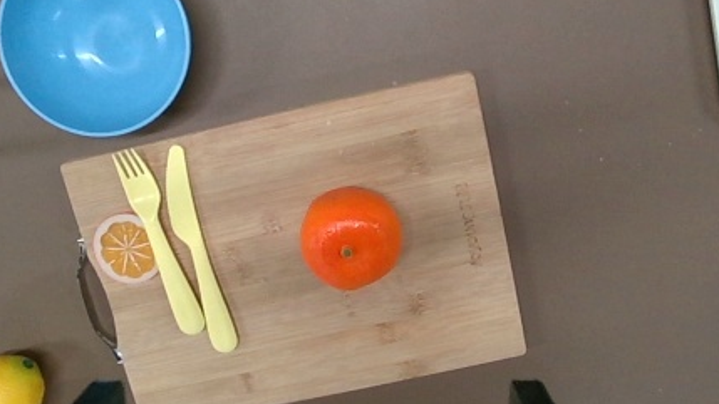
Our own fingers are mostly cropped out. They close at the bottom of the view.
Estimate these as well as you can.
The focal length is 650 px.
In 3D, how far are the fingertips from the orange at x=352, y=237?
roughly 29.1 cm
